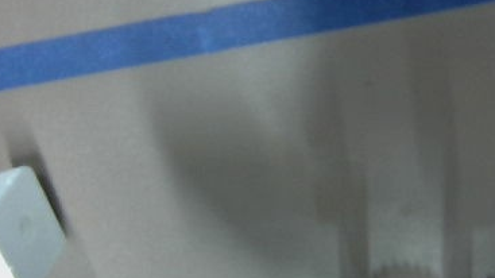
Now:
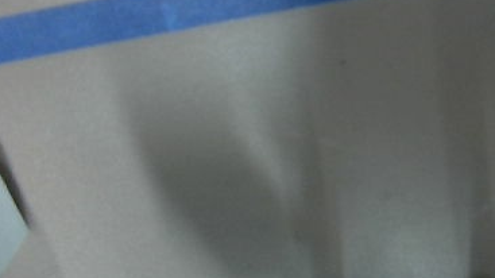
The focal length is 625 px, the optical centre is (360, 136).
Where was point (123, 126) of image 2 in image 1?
[158, 141]
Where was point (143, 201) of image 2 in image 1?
[176, 213]
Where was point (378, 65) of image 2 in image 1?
[401, 85]
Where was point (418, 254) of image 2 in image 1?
[437, 264]
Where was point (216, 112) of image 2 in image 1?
[247, 129]
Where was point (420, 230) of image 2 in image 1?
[439, 241]
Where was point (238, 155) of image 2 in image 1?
[267, 170]
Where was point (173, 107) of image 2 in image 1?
[206, 124]
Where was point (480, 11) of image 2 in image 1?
out of view
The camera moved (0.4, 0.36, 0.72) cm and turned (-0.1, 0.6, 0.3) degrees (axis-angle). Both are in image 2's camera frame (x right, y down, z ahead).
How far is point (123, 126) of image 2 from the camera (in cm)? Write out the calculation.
Same point in image 1: (158, 141)
Lens distortion: small
Corrected for the turn = (158, 141) rotated by (0.1, -0.6, -0.3) degrees = (151, 141)
Parallax in x = 151 - 123 = 28 px
Pixels from centre = 151 - 360 = -209 px
Depth = (focal length · move right - pixels from centre · move ahead) / parallax = (625 · 0.4 - (-209) · 0.72) / 28 = (250 - (-150.48)) / 28 = 400.48 / 28 = 14.3 cm
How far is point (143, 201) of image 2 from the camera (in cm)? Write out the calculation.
Same point in image 1: (176, 213)
Lens distortion: small
Corrected for the turn = (176, 213) rotated by (0.1, -0.6, -0.3) degrees = (169, 213)
Parallax in x = 169 - 143 = 26 px
Pixels from centre = 169 - 360 = -191 px
Depth = (focal length · move right - pixels from centre · move ahead) / parallax = (625 · 0.4 - (-191) · 0.72) / 26 = (250 - (-137.52)) / 26 = 387.52 / 26 = 14.9 cm
